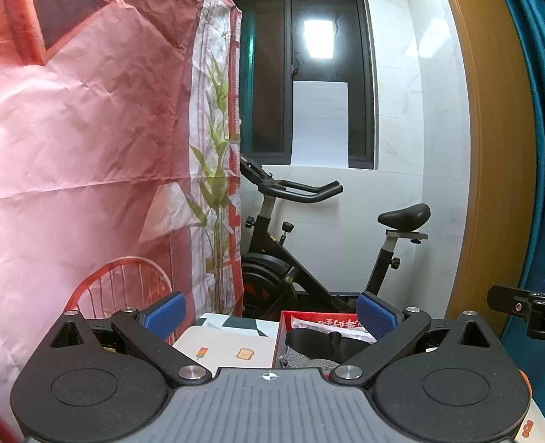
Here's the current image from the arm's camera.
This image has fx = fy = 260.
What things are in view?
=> exercise bike, pink printed sheet, red box, curtain, window, gripper
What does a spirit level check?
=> A spirit level checks whether a surface is level or upright.
Let me know the depth of the black exercise bike at pixel <295, 268>. I need it in inches.
=> About 48.2 in.
Would you say the point at <391, 170> lies more than 80 in from where the camera is?
=> No.
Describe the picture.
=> A black and blue gripper reaches toward a red box holding dark and white items, with an exercise bike, a pink printed sheet and a window behind it.
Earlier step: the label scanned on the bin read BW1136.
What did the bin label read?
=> The bin label read BW1136.
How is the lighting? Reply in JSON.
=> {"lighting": "bright"}
The point at pixel <311, 342> closer than the pink printed backdrop at pixel <98, 152>?
=> No.
